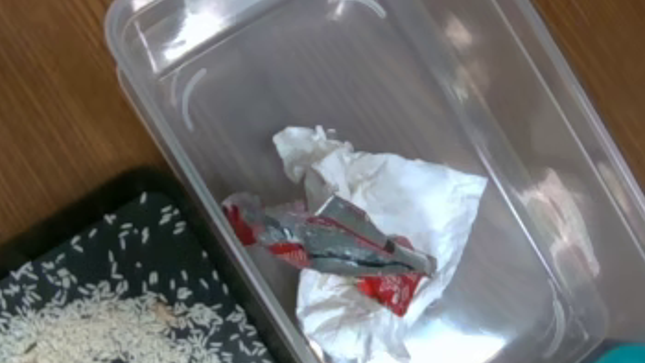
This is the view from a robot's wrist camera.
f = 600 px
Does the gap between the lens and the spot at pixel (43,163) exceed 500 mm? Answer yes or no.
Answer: no
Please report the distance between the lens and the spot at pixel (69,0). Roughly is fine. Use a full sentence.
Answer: The spot at pixel (69,0) lies at roughly 375 mm from the camera.
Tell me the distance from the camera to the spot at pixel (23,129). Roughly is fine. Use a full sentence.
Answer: The camera is separated from the spot at pixel (23,129) by 359 mm.
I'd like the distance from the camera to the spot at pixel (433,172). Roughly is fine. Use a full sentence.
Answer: The spot at pixel (433,172) is at a depth of 362 mm.
